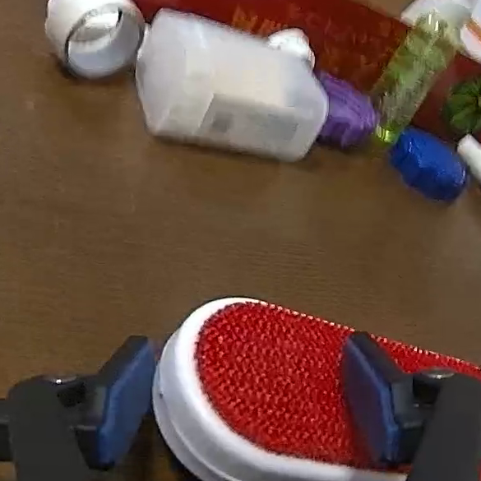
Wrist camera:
Q: Suppose someone at the camera is told the white tape roll is leftward of the white jar. Were they told the truth?
A: yes
Q: With the camera looking straight north, which compass direction, west or east, leads from the white tape roll toward the white jar?
A: east
